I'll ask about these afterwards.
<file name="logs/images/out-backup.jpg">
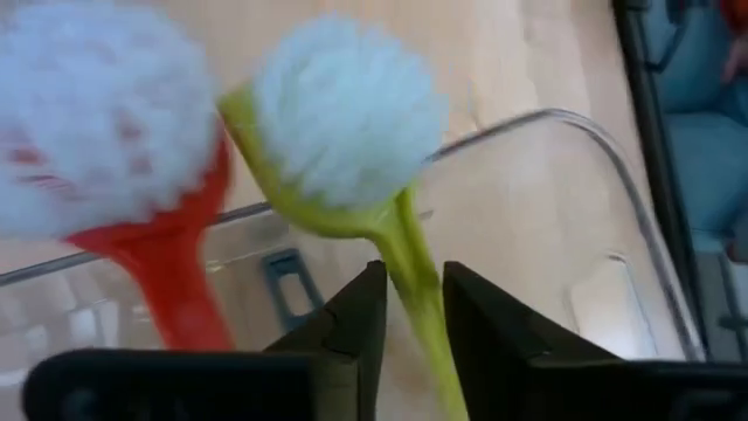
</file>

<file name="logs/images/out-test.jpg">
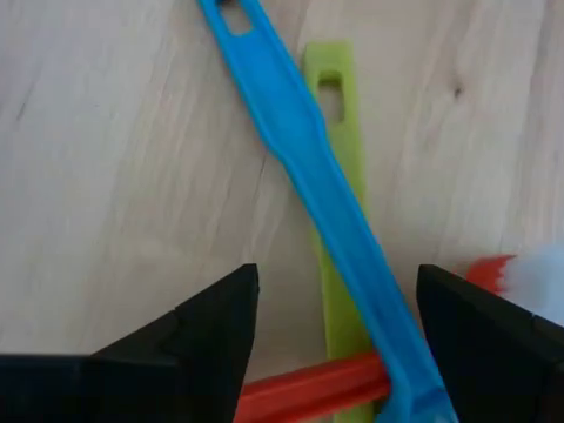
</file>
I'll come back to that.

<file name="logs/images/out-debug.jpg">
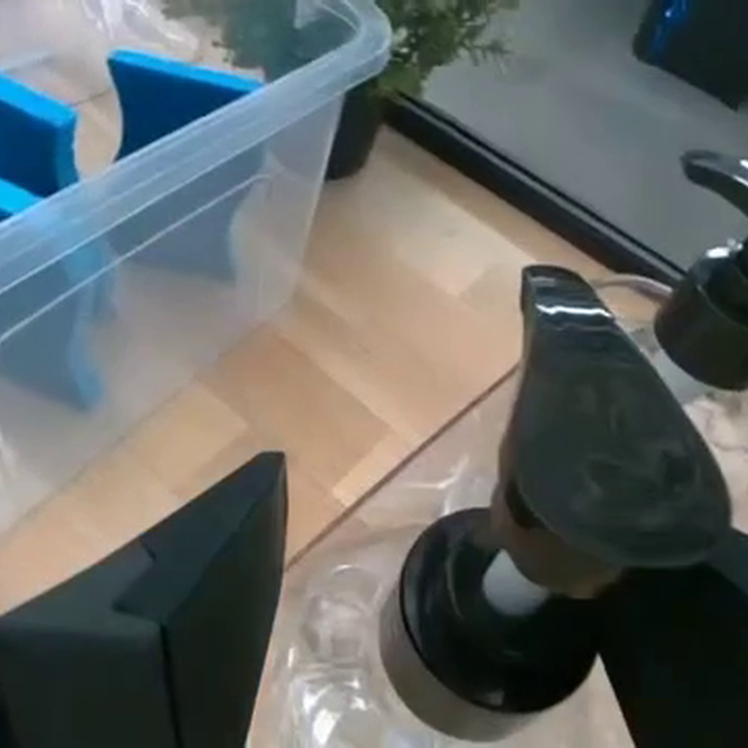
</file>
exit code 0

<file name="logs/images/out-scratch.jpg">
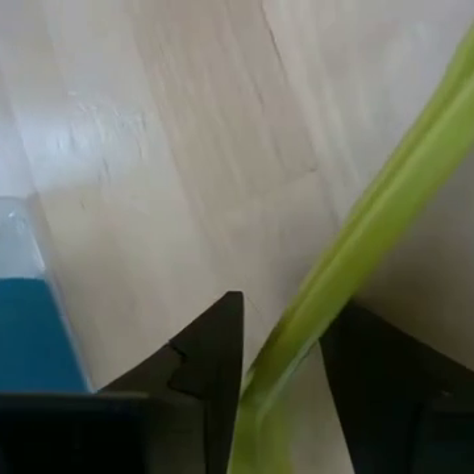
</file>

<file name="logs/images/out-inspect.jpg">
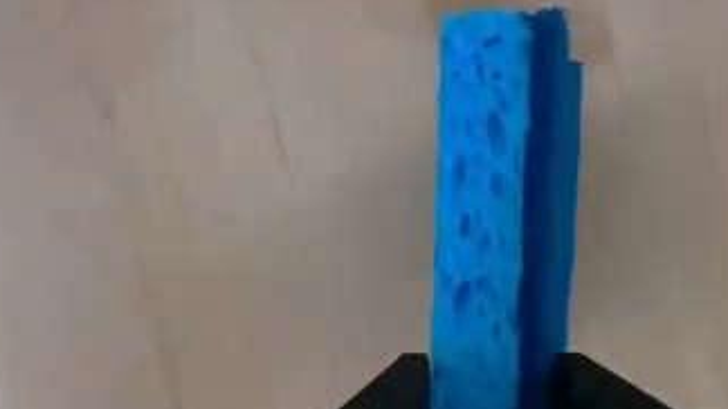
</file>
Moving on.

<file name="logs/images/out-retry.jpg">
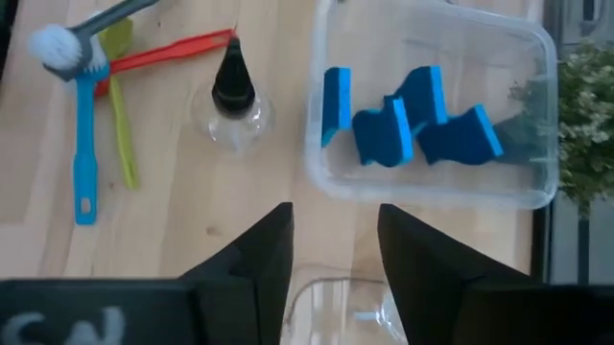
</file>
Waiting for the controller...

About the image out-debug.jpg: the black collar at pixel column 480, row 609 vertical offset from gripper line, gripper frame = Down 7 millimetres.
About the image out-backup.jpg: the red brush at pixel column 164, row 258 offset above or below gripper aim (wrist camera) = Up 19 millimetres.
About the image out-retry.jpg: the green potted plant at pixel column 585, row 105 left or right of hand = Right.
